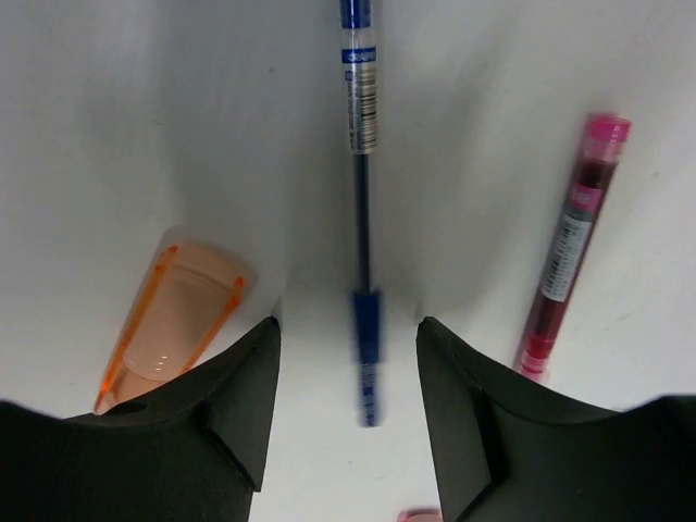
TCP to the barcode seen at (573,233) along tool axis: 1.2 cm.
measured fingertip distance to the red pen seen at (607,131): 9.9 cm.
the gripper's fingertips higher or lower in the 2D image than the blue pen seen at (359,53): Lower.
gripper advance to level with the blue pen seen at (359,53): 2.8 cm.
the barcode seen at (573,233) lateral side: Right.
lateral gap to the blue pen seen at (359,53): 0.4 cm to the right.
